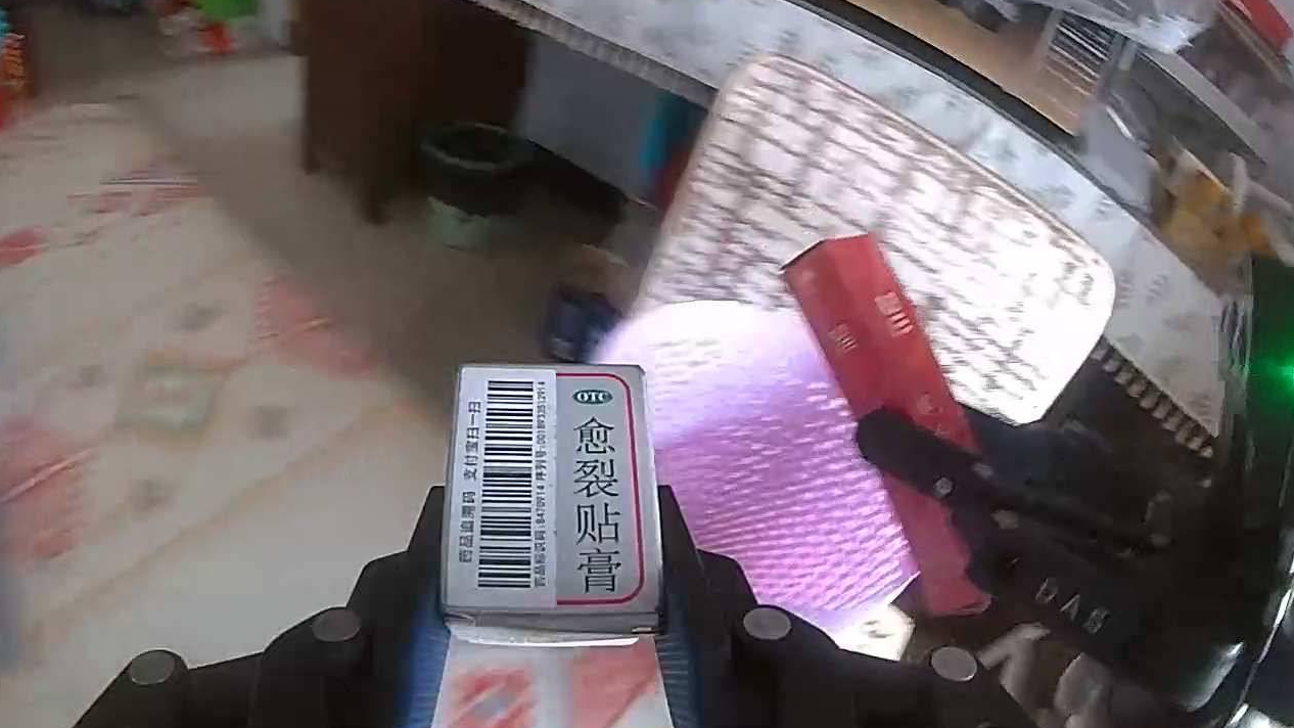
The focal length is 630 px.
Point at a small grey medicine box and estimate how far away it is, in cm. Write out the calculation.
Pixel: (548, 496)
Edge pixels: (445, 499), (657, 501)
Span in the image = sqrt((657 - 445)^2 + (501 - 499)^2) = 212 px
True span ≈ 3.5 cm
Depth = focal length * true span / span in the image = 630 * 3.5 / 212 = 10.4 cm
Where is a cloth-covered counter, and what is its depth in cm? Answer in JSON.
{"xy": [558, 0], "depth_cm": 93.3}
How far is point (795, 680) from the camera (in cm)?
6.4
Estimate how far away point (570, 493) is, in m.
0.101
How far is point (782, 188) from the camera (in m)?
0.527
